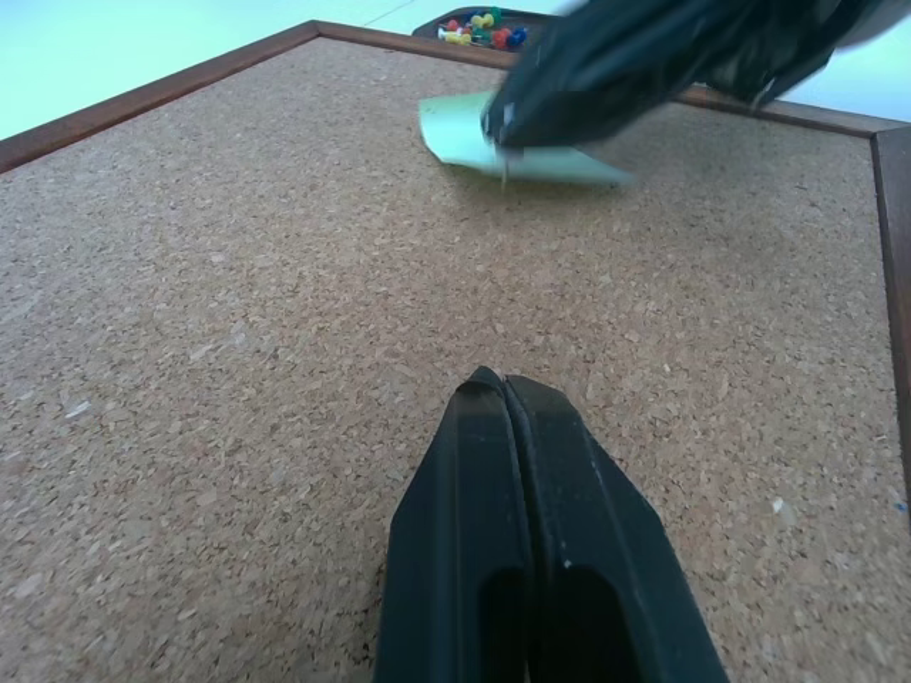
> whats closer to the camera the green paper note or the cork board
Going with the cork board.
